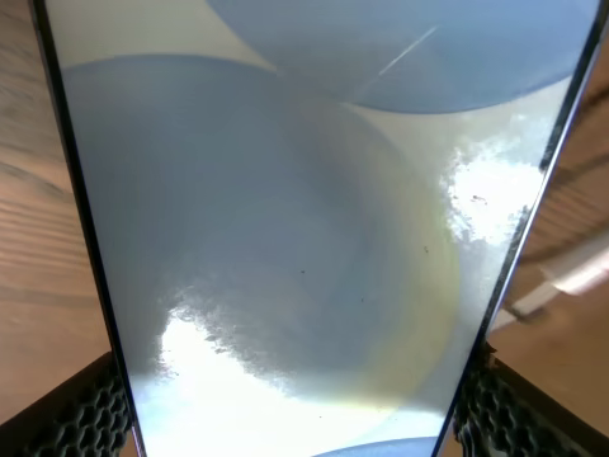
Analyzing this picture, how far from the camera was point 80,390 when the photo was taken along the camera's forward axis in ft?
0.214

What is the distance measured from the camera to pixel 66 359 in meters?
0.227

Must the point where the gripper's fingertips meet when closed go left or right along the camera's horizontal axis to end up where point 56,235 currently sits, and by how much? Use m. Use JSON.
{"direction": "left", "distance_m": 0.092}

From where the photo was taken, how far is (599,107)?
0.242 metres

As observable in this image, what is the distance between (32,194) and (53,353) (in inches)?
4.74

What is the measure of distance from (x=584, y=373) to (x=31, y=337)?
0.884m

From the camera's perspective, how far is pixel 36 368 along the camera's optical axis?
222mm

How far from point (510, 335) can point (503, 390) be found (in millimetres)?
636

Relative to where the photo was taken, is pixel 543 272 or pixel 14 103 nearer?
pixel 14 103

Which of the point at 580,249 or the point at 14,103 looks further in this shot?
the point at 580,249

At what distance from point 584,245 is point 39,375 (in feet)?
1.553

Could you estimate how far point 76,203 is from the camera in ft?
0.492

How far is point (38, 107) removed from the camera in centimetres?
11.8

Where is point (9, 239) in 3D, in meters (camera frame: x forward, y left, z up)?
(0.149, 0.113, -0.004)

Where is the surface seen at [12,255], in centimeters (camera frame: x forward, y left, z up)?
(15.6, 11.7, -1.1)

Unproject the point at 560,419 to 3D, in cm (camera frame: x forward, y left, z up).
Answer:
(6.4, -3.9, -2.9)

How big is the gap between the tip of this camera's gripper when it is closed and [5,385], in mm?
216

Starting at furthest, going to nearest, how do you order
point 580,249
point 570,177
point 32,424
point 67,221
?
point 580,249 > point 570,177 > point 67,221 > point 32,424

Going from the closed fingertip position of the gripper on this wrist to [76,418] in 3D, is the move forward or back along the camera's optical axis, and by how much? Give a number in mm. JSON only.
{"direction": "back", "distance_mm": 33}

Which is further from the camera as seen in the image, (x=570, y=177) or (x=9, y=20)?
(x=570, y=177)

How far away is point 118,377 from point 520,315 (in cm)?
59.2

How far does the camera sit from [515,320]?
573 mm

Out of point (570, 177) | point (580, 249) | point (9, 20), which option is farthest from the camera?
point (580, 249)

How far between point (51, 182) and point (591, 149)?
310 millimetres

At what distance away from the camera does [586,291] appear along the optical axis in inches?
23.58

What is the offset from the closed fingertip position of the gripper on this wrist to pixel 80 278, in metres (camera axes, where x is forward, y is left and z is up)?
(0.086, 0.095, 0.011)

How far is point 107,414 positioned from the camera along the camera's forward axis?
63 mm
